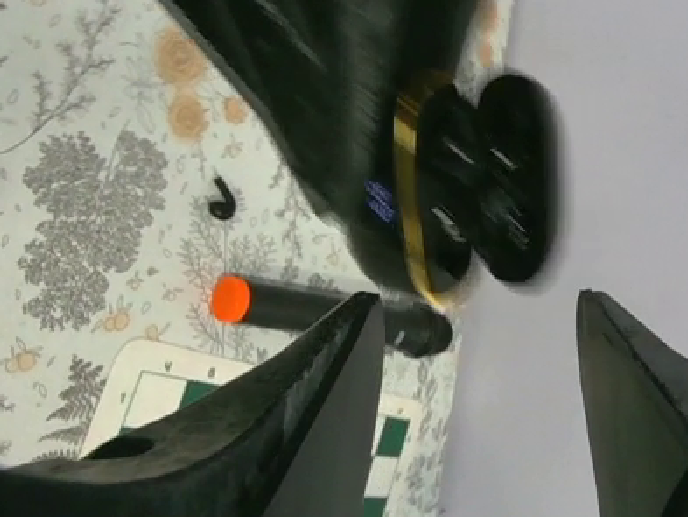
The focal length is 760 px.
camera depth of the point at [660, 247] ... 65 cm
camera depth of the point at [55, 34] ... 47 cm
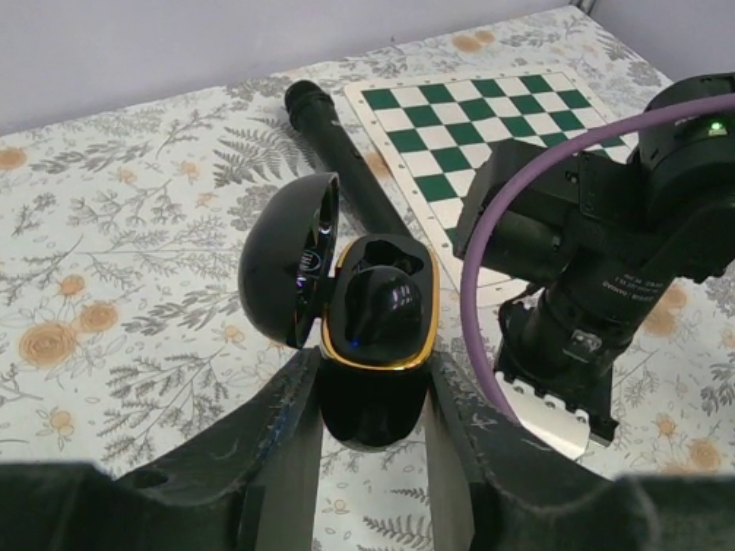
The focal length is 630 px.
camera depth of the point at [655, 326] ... 59 cm
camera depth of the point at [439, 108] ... 75 cm
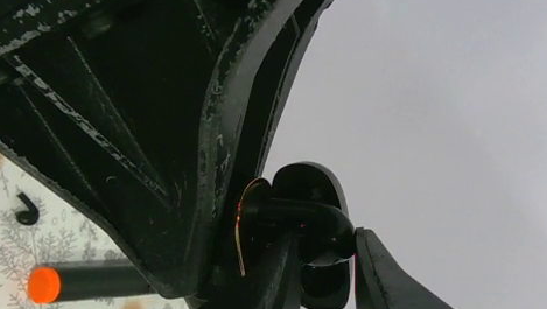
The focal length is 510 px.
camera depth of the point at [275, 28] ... 9 cm
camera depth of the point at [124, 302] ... 59 cm
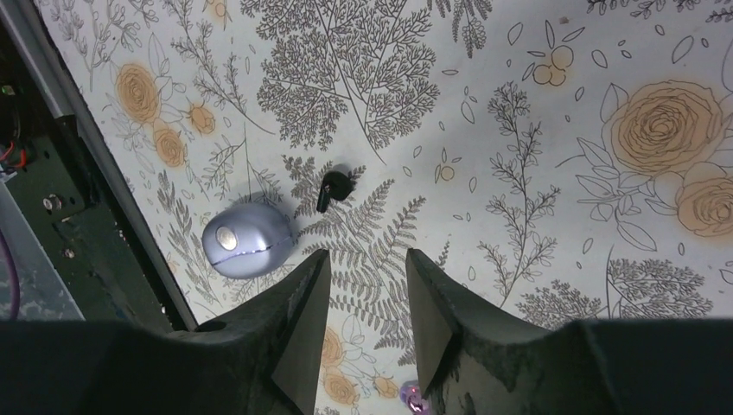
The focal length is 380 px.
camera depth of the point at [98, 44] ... 25 cm
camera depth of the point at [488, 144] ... 18 cm
